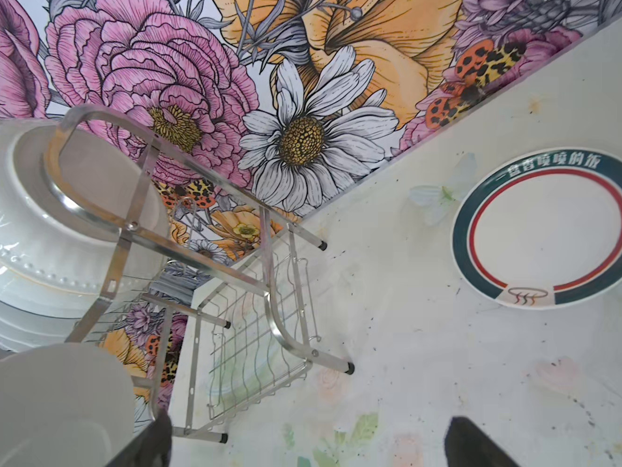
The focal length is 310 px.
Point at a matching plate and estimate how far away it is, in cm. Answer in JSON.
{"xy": [550, 225], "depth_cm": 34.6}
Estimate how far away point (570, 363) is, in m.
0.295
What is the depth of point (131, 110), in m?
0.530
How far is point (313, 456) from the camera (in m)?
0.448
